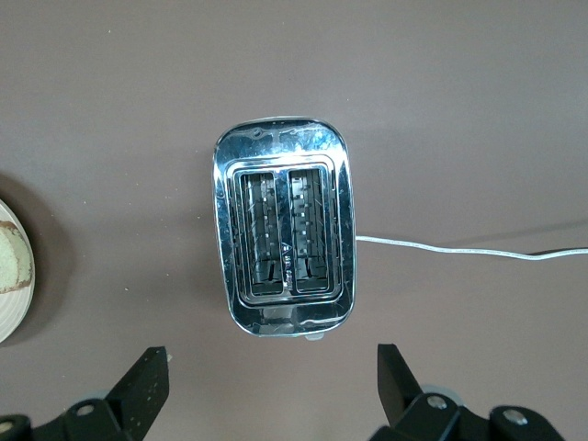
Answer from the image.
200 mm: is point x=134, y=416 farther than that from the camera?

no

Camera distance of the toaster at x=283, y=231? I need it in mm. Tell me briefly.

In this image, the depth of the toaster at x=283, y=231 is roughly 395 mm.

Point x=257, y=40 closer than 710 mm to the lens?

yes

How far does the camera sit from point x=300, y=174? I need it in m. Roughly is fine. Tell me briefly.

Point x=300, y=174 sits 0.42 m from the camera.

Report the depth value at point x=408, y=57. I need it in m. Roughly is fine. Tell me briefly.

From the viewpoint of this photo, point x=408, y=57 is 0.54 m away.

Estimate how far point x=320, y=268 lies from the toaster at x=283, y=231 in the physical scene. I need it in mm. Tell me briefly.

The distance of the toaster at x=283, y=231 from point x=320, y=268 is about 90 mm.

